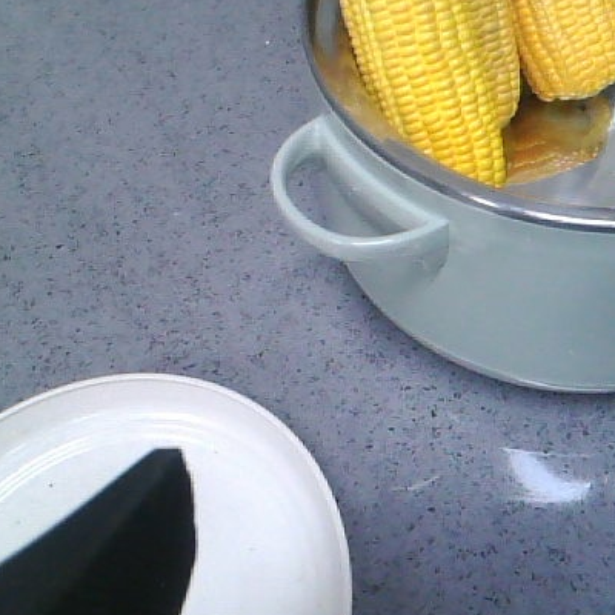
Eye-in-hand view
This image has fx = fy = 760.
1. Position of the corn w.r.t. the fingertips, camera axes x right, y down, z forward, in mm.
(67, -149, 226)
